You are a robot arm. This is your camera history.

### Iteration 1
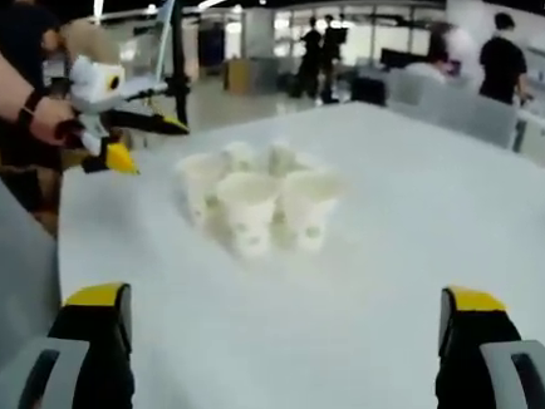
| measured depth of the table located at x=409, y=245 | 340 millimetres |
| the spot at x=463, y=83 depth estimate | 2198 millimetres |
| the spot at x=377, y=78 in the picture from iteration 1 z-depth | 3843 millimetres |
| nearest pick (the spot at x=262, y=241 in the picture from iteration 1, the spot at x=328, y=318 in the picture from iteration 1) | The spot at x=328, y=318 in the picture from iteration 1 |

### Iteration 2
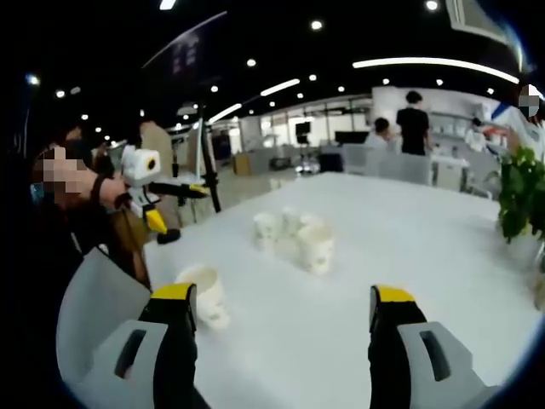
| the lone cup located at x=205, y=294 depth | 207 millimetres |
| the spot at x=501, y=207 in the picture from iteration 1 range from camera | 400 millimetres |
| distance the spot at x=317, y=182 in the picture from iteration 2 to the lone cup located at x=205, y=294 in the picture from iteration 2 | 969 millimetres |

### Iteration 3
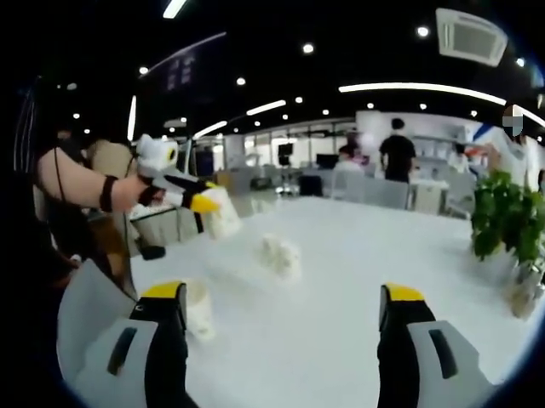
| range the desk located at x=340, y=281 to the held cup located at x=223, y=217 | 324 millimetres |
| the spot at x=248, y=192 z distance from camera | 5819 millimetres |
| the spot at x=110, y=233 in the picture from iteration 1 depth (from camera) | 353 millimetres |
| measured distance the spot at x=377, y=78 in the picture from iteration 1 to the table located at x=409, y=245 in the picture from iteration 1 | 4396 millimetres |
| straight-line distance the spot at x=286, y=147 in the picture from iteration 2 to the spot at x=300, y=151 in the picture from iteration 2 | 520 millimetres |
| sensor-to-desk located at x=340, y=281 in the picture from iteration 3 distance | 416 millimetres |
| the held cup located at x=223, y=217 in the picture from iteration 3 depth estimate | 318 millimetres |
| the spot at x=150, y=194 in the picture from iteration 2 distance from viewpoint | 321 millimetres |
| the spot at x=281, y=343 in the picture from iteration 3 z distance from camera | 249 millimetres |
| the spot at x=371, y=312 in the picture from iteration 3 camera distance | 296 millimetres |
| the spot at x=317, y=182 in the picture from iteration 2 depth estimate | 1080 millimetres |
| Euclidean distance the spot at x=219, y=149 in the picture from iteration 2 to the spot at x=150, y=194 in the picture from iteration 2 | 5945 millimetres |
